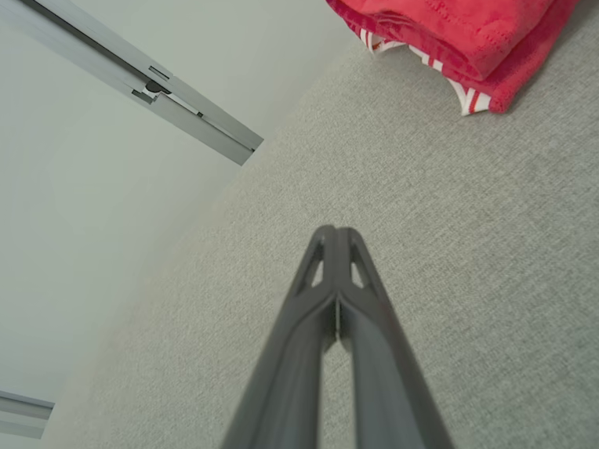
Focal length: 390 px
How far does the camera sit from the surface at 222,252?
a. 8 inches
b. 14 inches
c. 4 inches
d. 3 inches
b
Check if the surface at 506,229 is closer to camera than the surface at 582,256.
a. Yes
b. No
b
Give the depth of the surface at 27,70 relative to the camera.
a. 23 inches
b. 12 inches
a
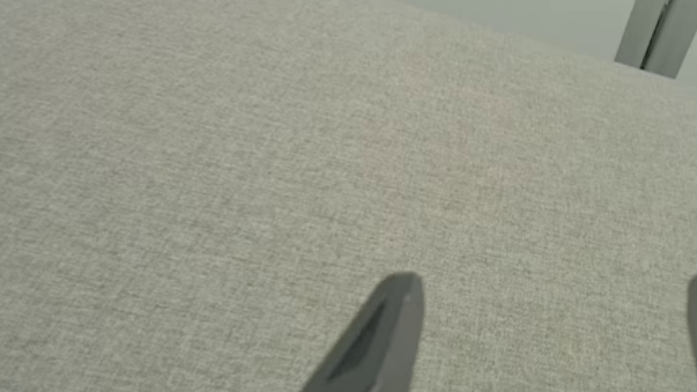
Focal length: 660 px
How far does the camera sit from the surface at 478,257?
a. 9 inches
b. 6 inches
a
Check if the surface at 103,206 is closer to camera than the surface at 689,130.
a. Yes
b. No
a
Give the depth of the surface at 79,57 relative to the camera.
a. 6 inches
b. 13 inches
b
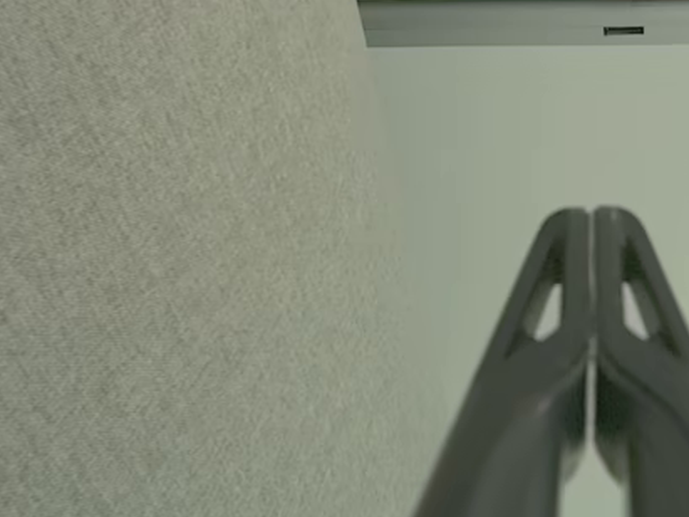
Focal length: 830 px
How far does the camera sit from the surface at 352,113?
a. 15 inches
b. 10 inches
a
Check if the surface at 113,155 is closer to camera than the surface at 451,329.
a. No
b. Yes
b
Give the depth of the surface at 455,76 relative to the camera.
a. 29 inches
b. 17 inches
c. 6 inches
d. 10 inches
a
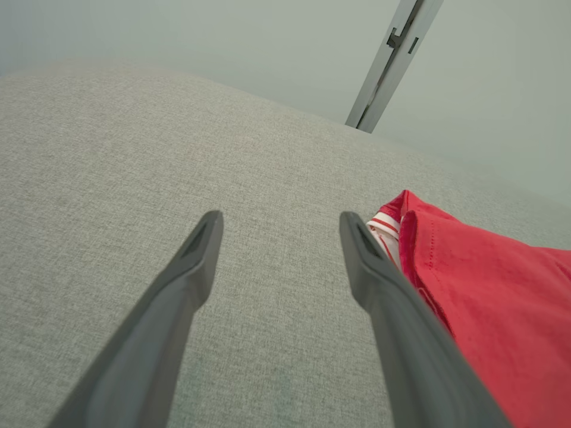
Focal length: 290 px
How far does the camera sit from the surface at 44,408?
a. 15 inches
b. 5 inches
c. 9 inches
b
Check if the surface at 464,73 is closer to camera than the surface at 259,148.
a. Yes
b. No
b
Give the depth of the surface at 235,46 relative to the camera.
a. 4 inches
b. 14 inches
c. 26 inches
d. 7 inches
c
